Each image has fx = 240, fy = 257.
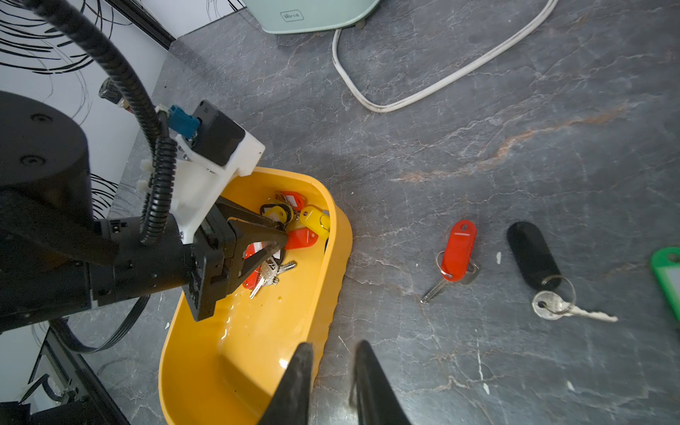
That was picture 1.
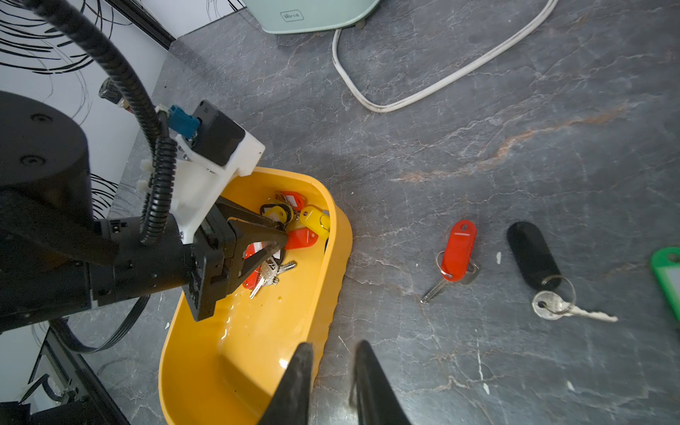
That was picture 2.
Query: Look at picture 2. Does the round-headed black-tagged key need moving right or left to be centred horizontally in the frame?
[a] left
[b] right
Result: a
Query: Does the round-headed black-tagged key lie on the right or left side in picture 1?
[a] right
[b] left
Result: a
